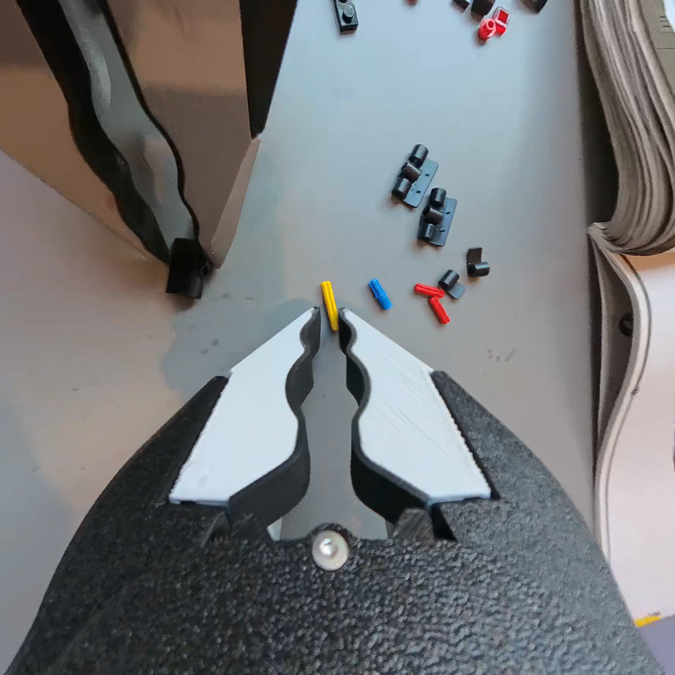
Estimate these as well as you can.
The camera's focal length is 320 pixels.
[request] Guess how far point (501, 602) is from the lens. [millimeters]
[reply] It's 45 mm away.
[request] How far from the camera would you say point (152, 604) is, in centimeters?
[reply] Depth: 4.4 cm.
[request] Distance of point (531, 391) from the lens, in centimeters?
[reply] Somewhere near 18.6 cm.
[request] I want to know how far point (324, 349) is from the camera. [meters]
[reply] It's 0.158 m away.
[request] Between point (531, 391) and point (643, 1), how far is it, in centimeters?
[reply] Just about 18.5 cm.
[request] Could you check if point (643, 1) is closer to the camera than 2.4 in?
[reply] No.
